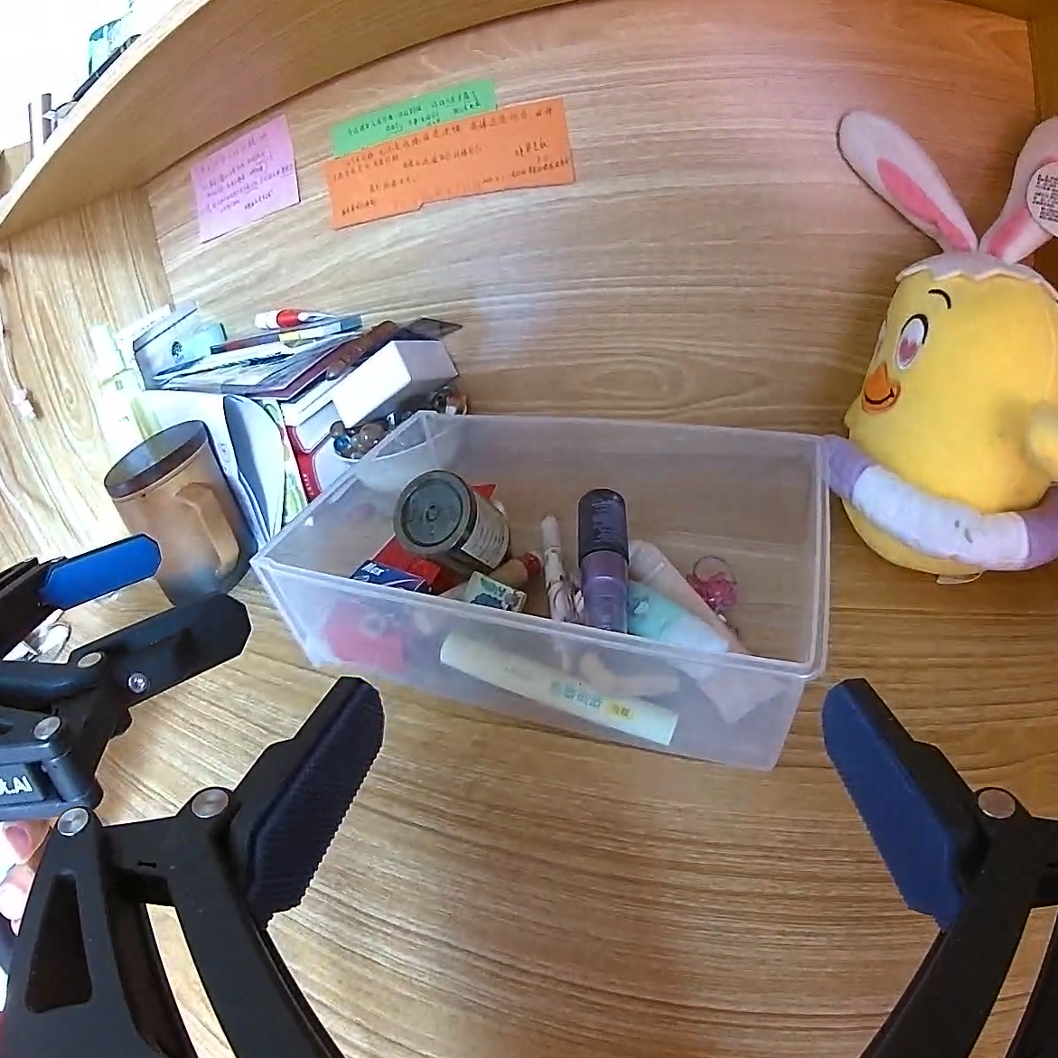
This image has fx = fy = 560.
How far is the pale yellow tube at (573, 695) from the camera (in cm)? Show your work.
True size ≈ 10.0 cm
Edges: (441, 646), (673, 732)
Apparent size = √((673 − 441)² + (732 − 646)²) = 247 px
Distance from the camera = focal length × true size / apparent size = 560 × 10.0 / 247 = 22.7 cm
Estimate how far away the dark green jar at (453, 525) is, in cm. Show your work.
True size ≈ 3.6 cm
Edges: (437, 562), (471, 486)
Apparent size = √((471 − 437)² + (562 − 486)²) = 83 px
Distance from the camera = focal length × true size / apparent size = 560 × 3.6 / 83 = 24.3 cm
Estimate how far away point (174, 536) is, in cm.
29.5
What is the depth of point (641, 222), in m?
0.328
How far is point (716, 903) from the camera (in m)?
0.166
